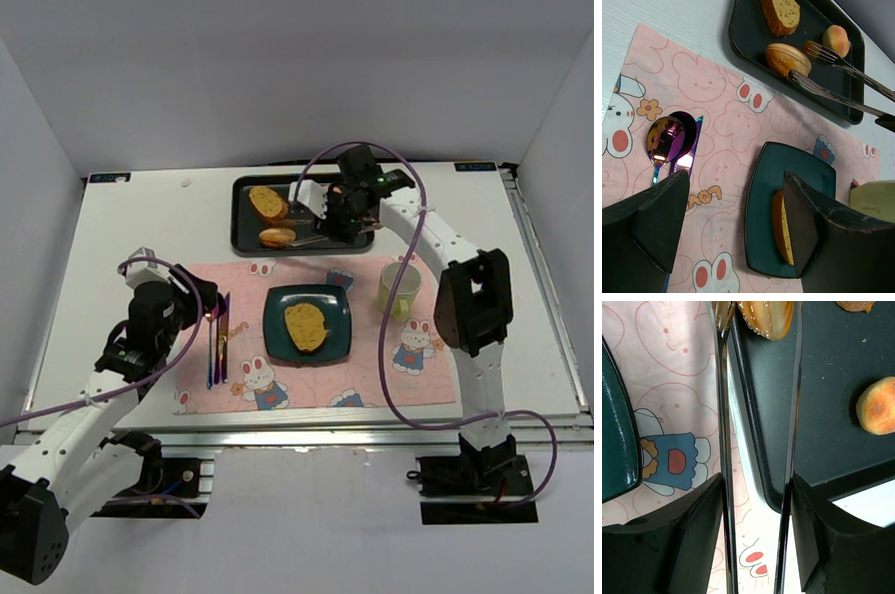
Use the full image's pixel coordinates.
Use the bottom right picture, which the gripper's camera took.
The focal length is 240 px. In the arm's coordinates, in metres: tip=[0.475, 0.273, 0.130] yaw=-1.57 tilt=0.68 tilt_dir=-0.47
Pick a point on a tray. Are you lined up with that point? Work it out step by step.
Tray: pixel (834, 374)
Where the gripper would land if it went straight down: (725, 438)
Error right in the image ≈ 0.122 m
Error up in the image ≈ 0.065 m
Image right, in the arm's axes = (cos(yaw), sin(yaw)) = (cos(-1.57), sin(-1.57)) = (0.001, -1.000)
Image up, in the arm's axes = (-sin(yaw), cos(yaw)) = (1.000, 0.001)
Move = error right × image right + error up × image up = 0.122 × (0.001, -1.000) + 0.065 × (1.000, 0.001) = (0.065, -0.122) m
Target = tip + move = (0.475, 0.273) + (0.065, -0.122) = (0.540, 0.151) m
Length of the move = √(0.065² + (-0.122)²) = 0.138 m
Lined up (within 0.02 m)? 0.138 ≥ 0.02, so no
